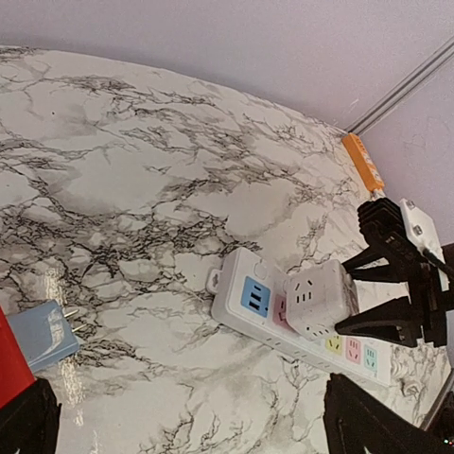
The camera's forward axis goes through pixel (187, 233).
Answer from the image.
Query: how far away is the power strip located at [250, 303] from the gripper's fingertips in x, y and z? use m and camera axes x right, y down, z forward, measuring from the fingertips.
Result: (0.059, 0.014, 0.204)
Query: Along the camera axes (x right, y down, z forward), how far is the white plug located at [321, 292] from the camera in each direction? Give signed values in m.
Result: (0.118, 0.053, 0.264)
